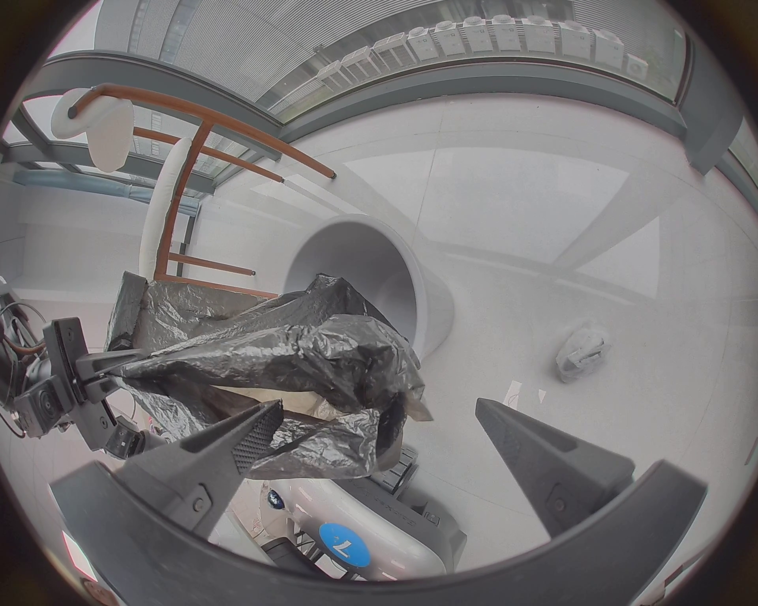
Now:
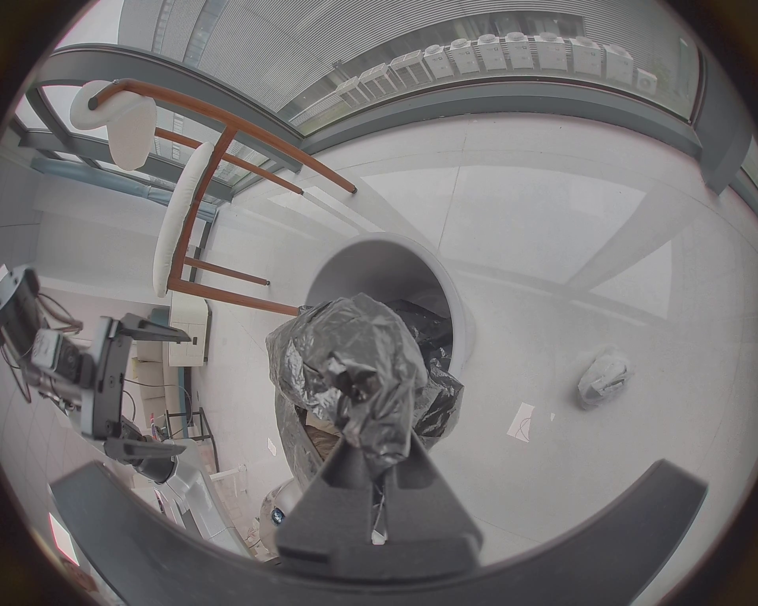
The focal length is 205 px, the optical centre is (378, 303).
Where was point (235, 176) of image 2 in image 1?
[216, 168]
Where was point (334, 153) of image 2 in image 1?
[313, 139]
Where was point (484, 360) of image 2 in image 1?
[464, 337]
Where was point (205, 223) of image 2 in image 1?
[189, 218]
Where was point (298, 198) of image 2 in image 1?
[279, 186]
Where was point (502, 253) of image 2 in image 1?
[479, 232]
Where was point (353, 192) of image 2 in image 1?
[333, 177]
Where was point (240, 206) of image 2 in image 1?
[222, 198]
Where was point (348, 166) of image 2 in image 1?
[327, 152]
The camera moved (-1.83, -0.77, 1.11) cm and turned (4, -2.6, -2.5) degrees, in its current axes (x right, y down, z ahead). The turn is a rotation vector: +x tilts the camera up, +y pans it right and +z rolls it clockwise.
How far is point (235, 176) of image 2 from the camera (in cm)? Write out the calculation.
Match in image 1: (216, 168)
Lens distortion: too large to triangulate
Depth by eye ≈ 136.6 cm
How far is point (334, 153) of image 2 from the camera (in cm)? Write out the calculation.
Match in image 1: (313, 139)
Lens distortion: too large to triangulate
Depth by eye ≈ 69.7 cm
